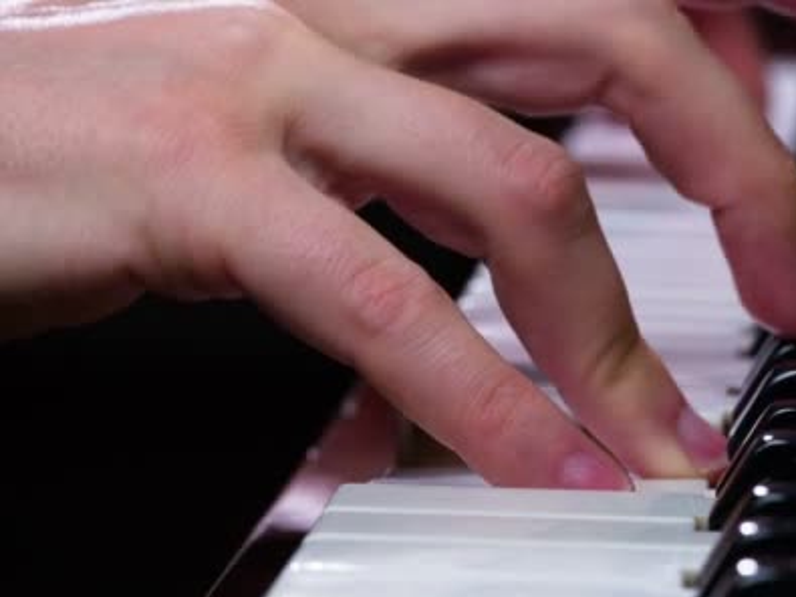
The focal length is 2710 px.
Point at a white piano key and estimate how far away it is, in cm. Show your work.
Pixel: (480, 561)
Edge pixels: (291, 561), (698, 561)
Apparent size = 698 - 291 = 407 px
Real size ~ 4.8 cm
Distance from the camera = focal length * real size / apparent size = 2710 * 4.8 / 407 = 32.0 cm
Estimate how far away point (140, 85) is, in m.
0.364
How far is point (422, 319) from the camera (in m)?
0.347
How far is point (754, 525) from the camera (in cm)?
31.6
